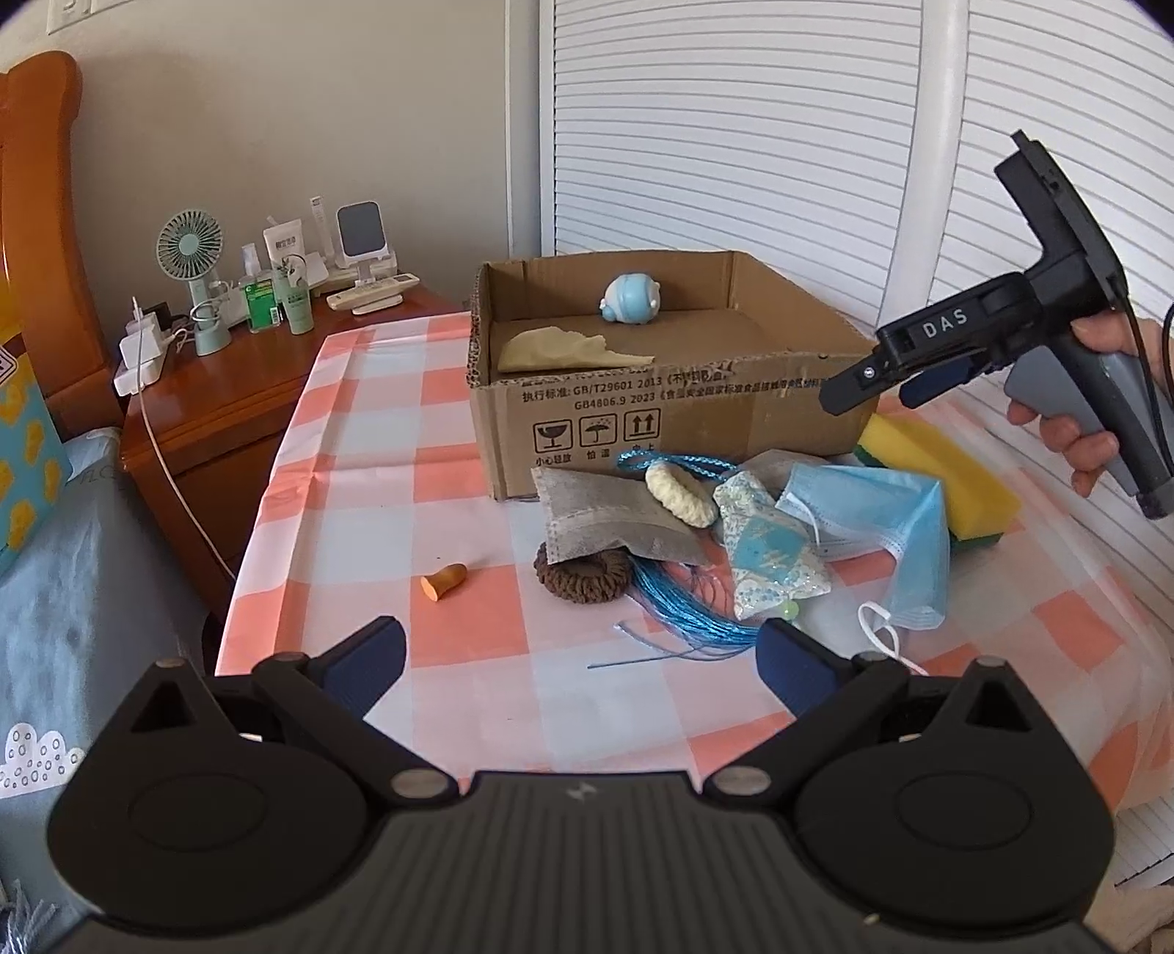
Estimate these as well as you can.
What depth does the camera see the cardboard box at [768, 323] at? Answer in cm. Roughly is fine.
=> Looks like 44 cm.
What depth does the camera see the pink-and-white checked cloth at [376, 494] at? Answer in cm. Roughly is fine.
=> Looks like 31 cm.
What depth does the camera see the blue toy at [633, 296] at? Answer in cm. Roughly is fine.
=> Looks like 44 cm.
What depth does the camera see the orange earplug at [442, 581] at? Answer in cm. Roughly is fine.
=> Looks like 25 cm.
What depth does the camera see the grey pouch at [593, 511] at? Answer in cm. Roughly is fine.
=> Looks like 26 cm.
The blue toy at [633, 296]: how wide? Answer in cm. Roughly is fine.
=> That'd be about 5 cm.
